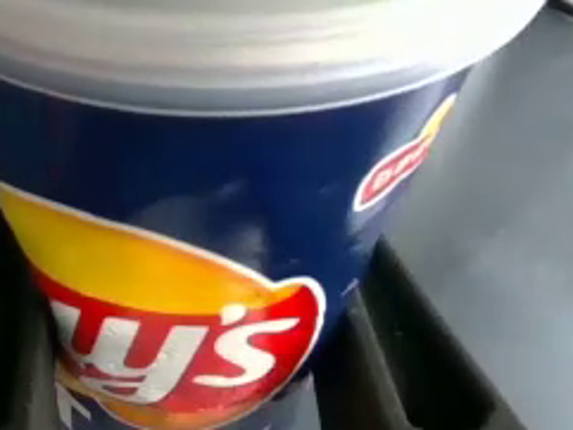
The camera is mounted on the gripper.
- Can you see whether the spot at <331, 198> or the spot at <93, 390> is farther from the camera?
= spot at <93, 390>
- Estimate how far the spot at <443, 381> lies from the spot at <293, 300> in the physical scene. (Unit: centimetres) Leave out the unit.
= 2.0
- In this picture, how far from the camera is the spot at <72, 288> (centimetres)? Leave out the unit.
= 8.1
